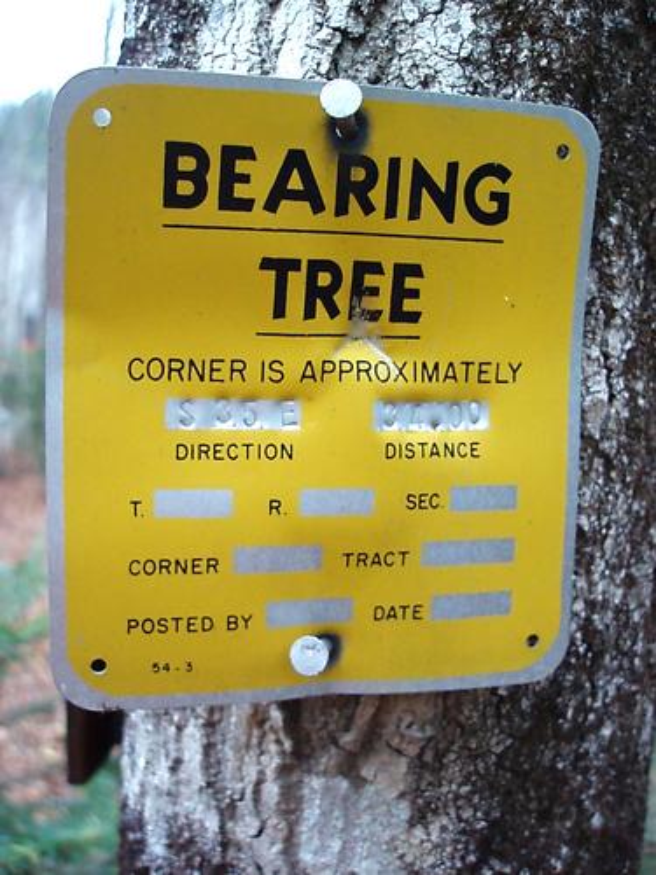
teleop here, will the bearing tree sign at 310,389 fit between the pads at 5cm open? nope
